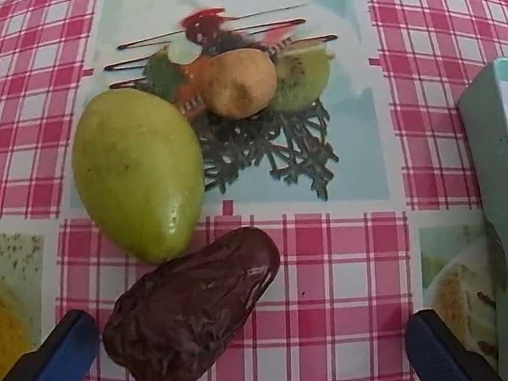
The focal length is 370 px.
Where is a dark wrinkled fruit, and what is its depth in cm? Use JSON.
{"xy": [181, 314], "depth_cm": 8.8}
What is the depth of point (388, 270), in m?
0.116
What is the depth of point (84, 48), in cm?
14.0
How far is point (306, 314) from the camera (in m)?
0.113
